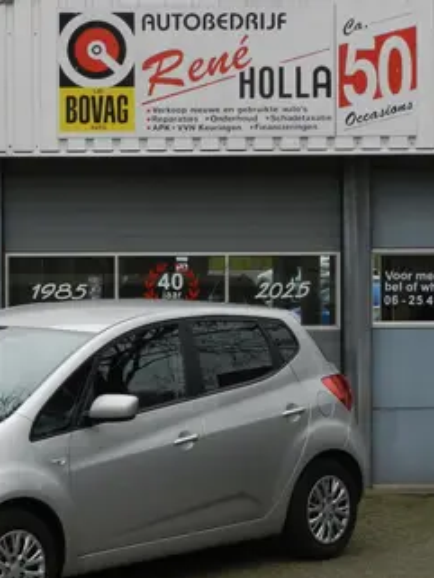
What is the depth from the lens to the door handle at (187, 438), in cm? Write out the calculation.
Edge pixels: (173, 441), (198, 439)
True span across the line of sight ≈ 13.6 cm
Apparent span = √((198 − 173)² + (441 − 439)²) = 25 px
Focal length ≈ 1890 px
Distance = focal length × true span / apparent span = 1890 × 13.6 / 25 = 1028.2 cm
